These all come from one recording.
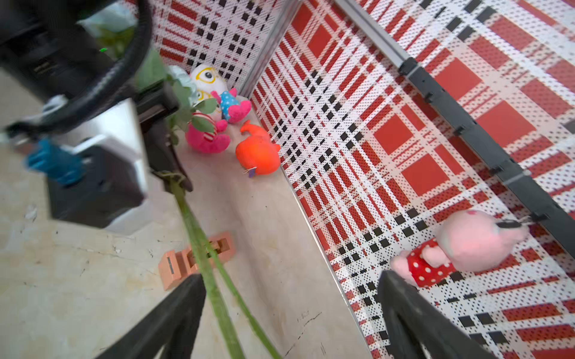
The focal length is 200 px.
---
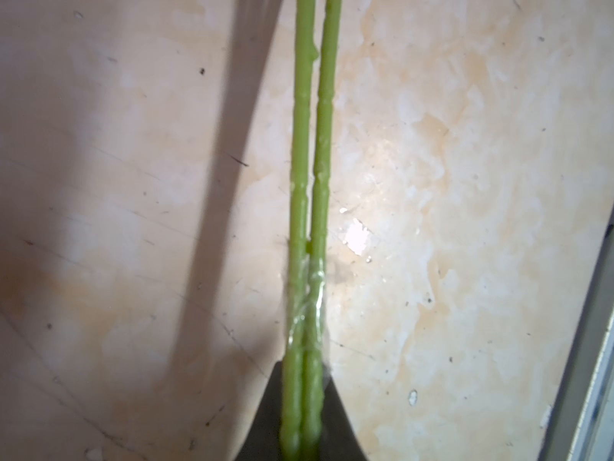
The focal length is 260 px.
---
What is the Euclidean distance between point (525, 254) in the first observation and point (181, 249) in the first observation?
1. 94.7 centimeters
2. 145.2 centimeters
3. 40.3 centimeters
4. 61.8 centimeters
4
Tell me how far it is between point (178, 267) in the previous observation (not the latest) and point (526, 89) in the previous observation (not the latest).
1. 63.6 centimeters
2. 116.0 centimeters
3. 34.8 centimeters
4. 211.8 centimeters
1
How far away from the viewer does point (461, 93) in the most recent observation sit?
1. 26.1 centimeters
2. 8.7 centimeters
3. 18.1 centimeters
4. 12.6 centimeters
4
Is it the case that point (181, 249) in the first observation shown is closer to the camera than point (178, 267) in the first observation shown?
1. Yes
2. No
2
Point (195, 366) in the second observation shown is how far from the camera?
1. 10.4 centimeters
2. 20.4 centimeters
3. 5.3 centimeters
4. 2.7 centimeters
1
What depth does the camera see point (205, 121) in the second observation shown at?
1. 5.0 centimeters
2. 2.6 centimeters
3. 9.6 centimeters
3
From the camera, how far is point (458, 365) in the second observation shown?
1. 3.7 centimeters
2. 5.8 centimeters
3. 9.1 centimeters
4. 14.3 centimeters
4
